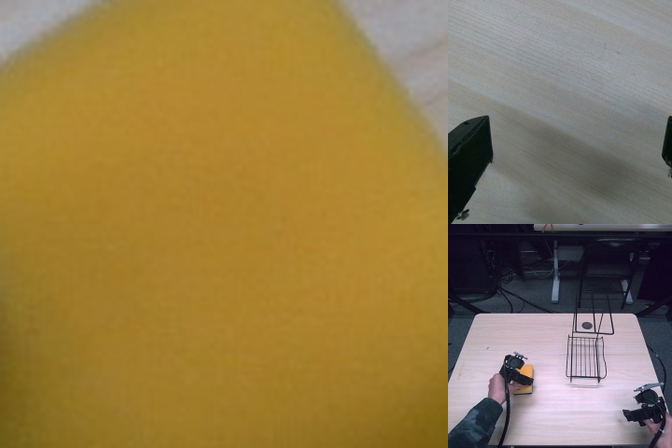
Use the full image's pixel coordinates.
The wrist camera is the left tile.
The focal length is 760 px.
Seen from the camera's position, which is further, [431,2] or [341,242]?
[431,2]

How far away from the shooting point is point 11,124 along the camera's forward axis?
10.7 cm

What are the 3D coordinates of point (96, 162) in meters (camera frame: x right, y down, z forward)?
(-0.018, -0.008, 0.105)

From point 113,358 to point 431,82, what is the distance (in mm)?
74

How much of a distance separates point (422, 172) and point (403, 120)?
13mm

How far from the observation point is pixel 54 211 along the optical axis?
10.2 cm

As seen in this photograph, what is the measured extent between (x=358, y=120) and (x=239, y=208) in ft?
0.072

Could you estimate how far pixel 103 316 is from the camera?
98 millimetres

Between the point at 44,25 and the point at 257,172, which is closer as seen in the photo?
the point at 257,172

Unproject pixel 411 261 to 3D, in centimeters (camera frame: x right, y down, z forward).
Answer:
(2.4, 0.5, 9.9)

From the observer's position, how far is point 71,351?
97 millimetres

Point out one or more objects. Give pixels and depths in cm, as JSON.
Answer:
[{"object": "sponge", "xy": [247, 362], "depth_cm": 9.5}]

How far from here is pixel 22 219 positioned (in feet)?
0.336

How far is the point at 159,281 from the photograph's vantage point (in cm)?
9.9

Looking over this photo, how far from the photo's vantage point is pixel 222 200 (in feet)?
0.337

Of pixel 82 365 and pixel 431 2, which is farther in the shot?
pixel 431 2

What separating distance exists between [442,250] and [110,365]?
1.80 inches

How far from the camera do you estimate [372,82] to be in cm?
11.5
